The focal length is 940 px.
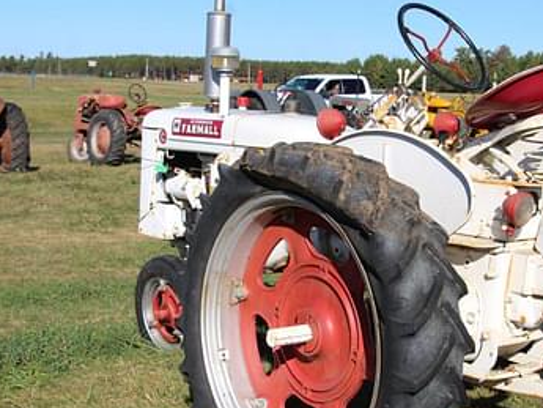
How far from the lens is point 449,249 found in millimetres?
3498

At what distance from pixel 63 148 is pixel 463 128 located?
16616 mm

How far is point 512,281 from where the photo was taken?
340 cm

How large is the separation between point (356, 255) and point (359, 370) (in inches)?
20.5

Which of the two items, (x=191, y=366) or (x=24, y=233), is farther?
(x=24, y=233)

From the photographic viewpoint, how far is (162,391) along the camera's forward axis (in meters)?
4.34

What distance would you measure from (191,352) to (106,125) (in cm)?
1263

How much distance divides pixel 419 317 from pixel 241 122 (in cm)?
240

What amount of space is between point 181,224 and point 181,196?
237 millimetres

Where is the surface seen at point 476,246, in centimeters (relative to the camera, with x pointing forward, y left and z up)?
(334, -73, -15)

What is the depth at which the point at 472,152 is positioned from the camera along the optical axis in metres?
3.60

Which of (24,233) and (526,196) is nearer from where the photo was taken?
(526,196)

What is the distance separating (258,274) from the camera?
361 centimetres

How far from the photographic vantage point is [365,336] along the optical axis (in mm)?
3228

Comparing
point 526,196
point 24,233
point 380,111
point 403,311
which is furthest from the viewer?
point 24,233

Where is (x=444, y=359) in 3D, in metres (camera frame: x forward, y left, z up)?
(2.72, -0.50, -0.46)

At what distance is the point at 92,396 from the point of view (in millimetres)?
4288

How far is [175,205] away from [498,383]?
261 centimetres

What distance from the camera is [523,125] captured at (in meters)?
3.49

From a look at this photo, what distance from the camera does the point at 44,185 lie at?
12547 millimetres

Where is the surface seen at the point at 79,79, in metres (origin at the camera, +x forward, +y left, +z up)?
(70.96, 14.00, 9.12)

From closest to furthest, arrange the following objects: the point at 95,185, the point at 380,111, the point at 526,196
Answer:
1. the point at 526,196
2. the point at 380,111
3. the point at 95,185

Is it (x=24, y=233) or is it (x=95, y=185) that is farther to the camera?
(x=95, y=185)
